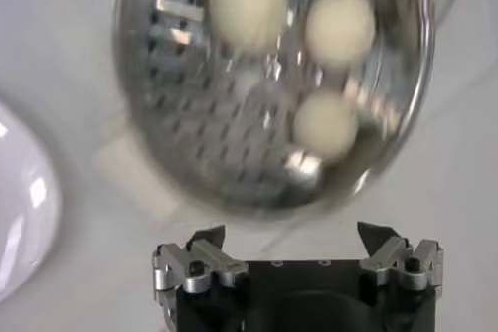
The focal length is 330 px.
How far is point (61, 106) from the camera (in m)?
0.396
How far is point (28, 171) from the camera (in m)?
0.392
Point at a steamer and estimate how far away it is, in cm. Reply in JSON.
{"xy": [206, 95], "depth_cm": 32.4}
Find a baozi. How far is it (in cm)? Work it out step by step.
Location: (247, 6)
Edges: (209, 9), (285, 9)
Size in the image = 285 - 209 = 76 px
Real size ≈ 6.6 cm
Depth = focal length · real size / size in the image = 330 · 6.6 / 76 = 28.7 cm
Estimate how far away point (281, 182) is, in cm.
36.9
